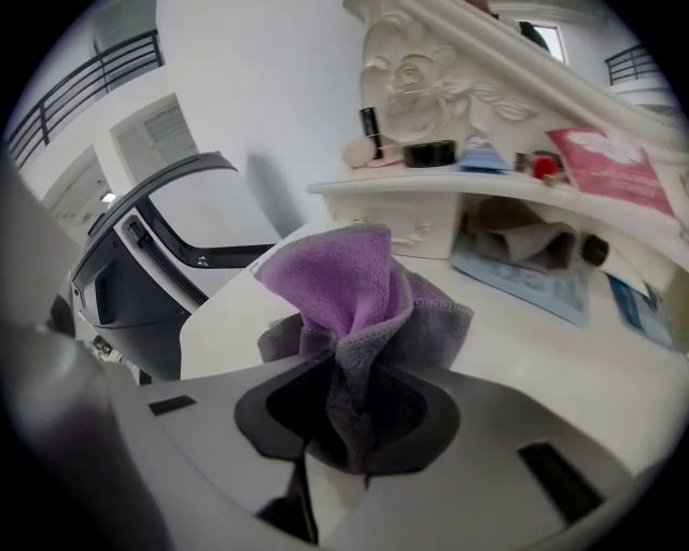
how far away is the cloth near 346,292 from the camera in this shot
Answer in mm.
I'd estimate 106mm.
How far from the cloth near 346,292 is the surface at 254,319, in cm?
It's about 14.2cm.
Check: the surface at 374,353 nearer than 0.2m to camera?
yes
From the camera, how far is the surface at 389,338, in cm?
It's roughly 8.6cm from the lens.
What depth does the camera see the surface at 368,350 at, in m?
Looks like 0.084m.
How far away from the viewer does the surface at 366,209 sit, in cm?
Roughly 16.1cm from the viewpoint.
